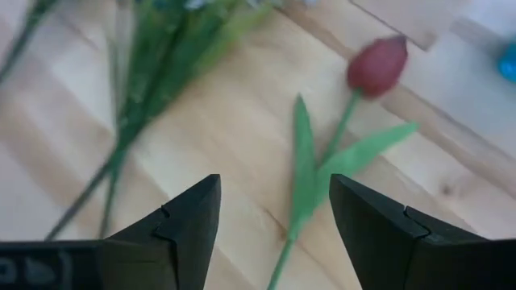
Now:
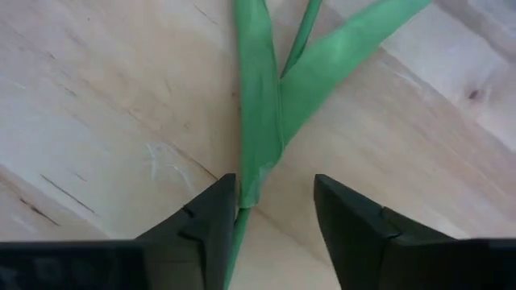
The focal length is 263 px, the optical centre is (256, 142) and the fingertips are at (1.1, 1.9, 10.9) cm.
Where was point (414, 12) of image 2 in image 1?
[404, 137]
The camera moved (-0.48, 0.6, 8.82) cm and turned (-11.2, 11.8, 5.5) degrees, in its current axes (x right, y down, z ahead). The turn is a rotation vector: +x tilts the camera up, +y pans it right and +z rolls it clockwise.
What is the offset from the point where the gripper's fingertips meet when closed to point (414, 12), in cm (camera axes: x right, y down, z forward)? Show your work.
In image 1: (404, 137)
Lens distortion: small
Corrected for the turn = (404, 137) rotated by (11.2, -11.8, -5.5) degrees = (339, 76)
Parallax in x = 339 - 414 = -75 px
Pixels from centre = 339 - 256 = 83 px
Depth = (focal length * move right - pixels from centre * move ahead) / parallax = (263 * (-0.48) - 83 * 8.82) / (-75) = (-126.24 - 732.06) / (-75) = -858.3 / (-75) = 11.4 cm
Right of the camera = (x - centre x) * depth / focal length = (414 - 256) * 11.4 / 263 = 6.8 cm
Down from the camera = (y - centre y) * depth / focal length = (12 - 142) * 11.4 / 263 = -5.6 cm
From the fingertips = (right, down, depth) - fingertips = (6.8, -5.6, 11.4) - (1.1, 1.9, 10.9) = (5.7, -7.5, 0.5) cm
Between the fingers? no
